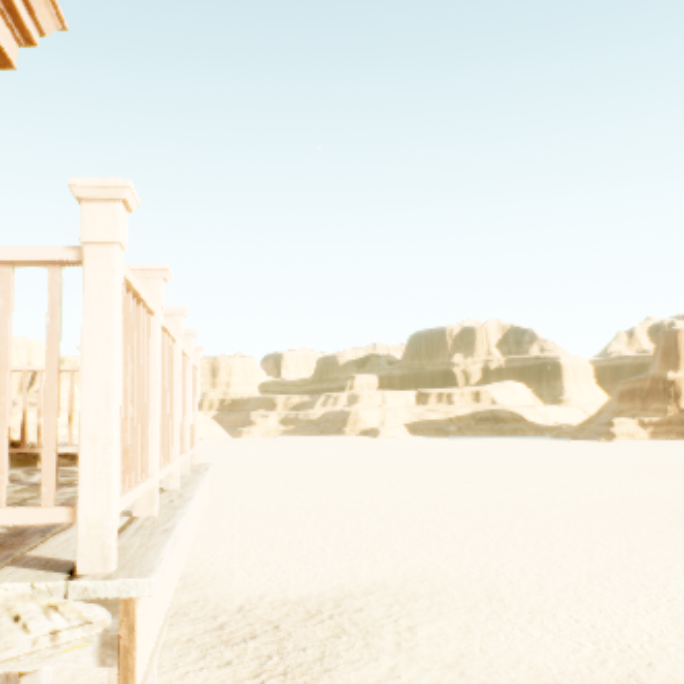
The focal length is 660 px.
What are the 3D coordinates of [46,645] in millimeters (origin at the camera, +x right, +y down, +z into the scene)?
(-662, 677, 1430)

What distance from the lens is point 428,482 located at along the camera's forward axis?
38.9 meters

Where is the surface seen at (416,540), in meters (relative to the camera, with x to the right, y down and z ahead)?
(2.23, 6.19, 20.78)

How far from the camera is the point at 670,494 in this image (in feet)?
106

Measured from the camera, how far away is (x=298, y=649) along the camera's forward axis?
36.0 feet

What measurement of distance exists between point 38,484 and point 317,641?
8.52m

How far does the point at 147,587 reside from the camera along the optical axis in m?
1.63

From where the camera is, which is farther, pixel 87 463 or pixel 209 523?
pixel 209 523

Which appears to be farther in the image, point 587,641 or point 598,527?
point 598,527

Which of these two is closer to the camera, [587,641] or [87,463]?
[87,463]

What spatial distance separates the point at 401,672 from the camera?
10048 mm

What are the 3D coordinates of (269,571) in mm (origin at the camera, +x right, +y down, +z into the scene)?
(-1887, 5797, 16586)

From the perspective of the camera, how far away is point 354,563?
57.6 ft

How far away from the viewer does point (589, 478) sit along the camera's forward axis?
40794 mm

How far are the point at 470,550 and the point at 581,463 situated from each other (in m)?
36.8

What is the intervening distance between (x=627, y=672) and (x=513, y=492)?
23825 mm

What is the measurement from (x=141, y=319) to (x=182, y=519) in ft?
2.68

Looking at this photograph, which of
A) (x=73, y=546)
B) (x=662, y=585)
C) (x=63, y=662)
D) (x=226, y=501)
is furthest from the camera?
(x=226, y=501)

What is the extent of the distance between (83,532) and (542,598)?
14.3 metres

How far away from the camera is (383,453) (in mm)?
69787

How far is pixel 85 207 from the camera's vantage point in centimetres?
177

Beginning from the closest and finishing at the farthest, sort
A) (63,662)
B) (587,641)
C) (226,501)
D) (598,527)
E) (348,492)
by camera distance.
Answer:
(63,662)
(587,641)
(598,527)
(226,501)
(348,492)

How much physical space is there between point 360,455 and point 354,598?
52635 mm
